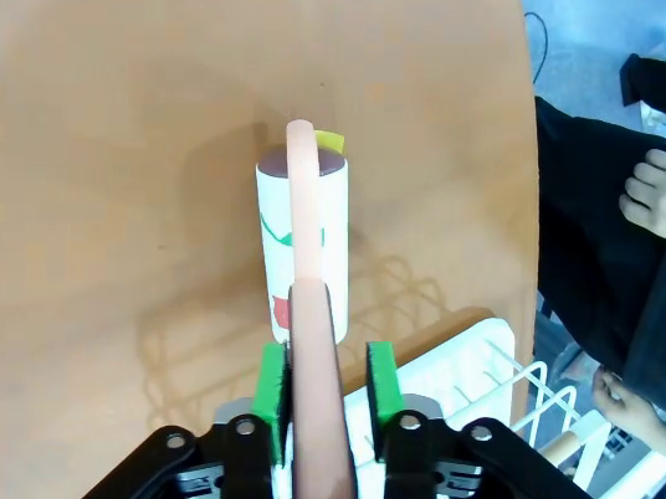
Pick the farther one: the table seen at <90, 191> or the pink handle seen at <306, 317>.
The more distant is the table.

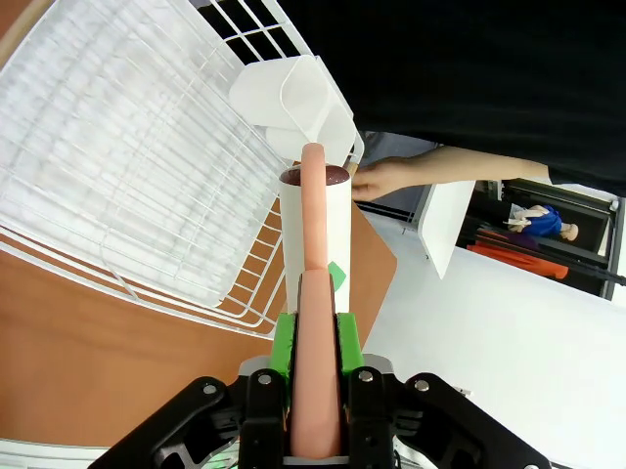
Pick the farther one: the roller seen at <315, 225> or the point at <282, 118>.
The more distant is the point at <282, 118>.

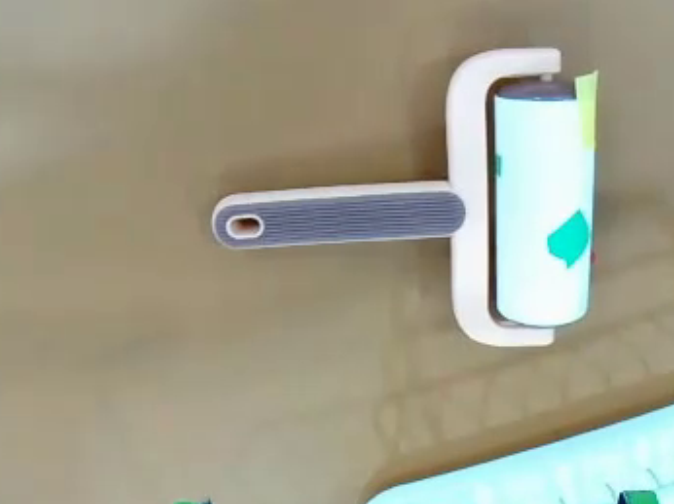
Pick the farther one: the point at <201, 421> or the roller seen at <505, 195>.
The more distant is the point at <201, 421>.

